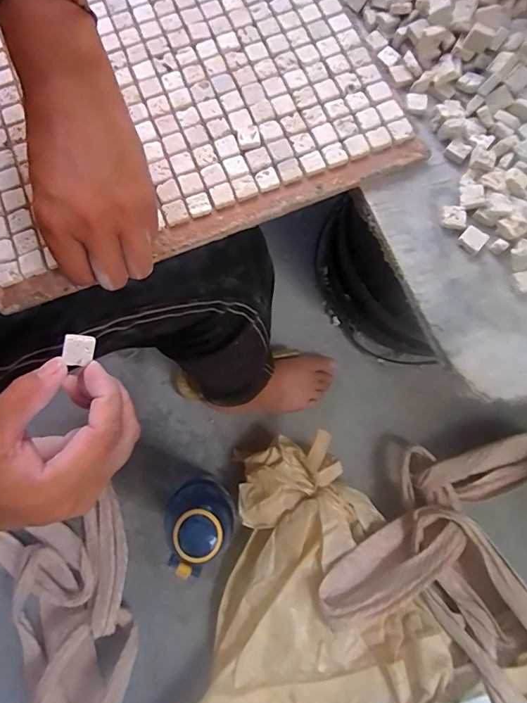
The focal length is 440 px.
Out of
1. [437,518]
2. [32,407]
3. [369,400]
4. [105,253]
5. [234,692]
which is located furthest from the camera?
[369,400]

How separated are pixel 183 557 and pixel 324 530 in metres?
0.251

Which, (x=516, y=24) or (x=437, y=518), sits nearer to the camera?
(x=516, y=24)

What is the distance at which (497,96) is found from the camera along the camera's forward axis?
0.325m

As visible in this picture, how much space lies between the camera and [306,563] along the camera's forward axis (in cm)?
66.9

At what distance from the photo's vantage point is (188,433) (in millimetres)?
737

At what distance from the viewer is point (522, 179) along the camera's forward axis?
0.322m

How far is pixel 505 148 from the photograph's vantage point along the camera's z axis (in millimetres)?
327

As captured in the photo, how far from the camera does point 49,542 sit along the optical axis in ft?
2.130

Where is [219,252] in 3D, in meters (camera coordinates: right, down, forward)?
(-0.035, -0.077, 0.334)

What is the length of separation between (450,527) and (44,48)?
0.757 meters

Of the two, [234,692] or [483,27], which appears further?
[234,692]

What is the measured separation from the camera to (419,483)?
0.745 meters

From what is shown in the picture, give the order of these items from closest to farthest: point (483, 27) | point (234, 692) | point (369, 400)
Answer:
point (483, 27) → point (234, 692) → point (369, 400)

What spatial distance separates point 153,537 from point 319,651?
10.96 inches

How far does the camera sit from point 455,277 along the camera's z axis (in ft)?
1.047

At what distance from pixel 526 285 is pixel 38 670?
742 mm

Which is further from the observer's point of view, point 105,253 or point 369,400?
point 369,400

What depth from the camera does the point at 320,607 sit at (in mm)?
654

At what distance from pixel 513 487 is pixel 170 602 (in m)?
0.568

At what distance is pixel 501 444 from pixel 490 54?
592mm

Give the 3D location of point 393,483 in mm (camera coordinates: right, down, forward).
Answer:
(207, 211, 770)

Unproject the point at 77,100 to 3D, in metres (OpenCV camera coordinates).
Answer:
(-0.101, -0.136, 0.221)
